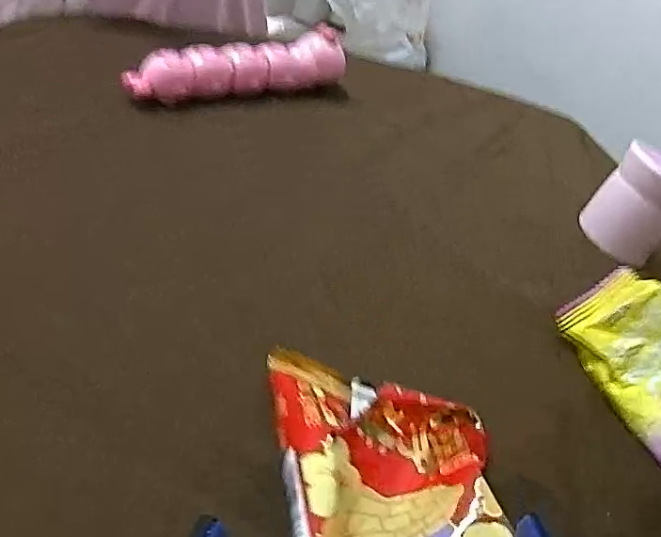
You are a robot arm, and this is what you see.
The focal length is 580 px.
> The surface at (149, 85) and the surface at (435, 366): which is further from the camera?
The surface at (149, 85).
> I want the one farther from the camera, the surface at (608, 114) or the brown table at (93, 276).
The surface at (608, 114).
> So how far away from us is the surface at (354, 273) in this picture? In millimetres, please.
232 mm.
